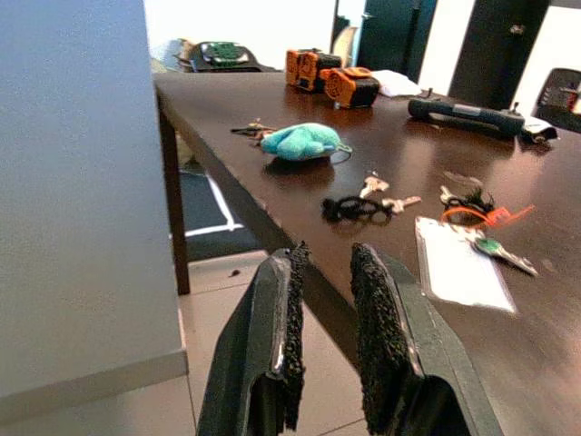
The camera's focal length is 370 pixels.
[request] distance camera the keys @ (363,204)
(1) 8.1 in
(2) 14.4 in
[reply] 2
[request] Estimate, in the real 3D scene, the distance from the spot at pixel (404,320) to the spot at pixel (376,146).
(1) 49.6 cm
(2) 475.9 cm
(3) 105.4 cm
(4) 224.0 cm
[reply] 1
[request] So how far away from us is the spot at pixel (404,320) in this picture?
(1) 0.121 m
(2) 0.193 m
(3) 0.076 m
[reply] 3
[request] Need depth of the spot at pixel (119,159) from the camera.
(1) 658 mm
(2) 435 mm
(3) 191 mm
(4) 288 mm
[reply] 1
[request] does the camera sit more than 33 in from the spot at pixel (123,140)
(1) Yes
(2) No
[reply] 2
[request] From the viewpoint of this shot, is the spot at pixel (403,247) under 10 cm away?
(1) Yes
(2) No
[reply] 2
